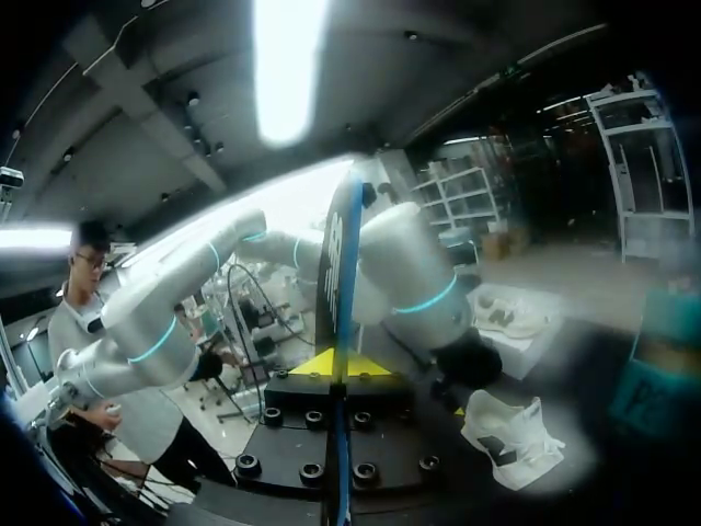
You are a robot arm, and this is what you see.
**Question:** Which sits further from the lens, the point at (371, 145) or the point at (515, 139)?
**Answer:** The point at (371, 145).

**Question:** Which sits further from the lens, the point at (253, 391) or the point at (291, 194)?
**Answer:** The point at (291, 194).

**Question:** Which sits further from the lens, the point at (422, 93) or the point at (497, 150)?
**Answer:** The point at (422, 93).

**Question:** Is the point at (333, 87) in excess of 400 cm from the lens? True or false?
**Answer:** False.

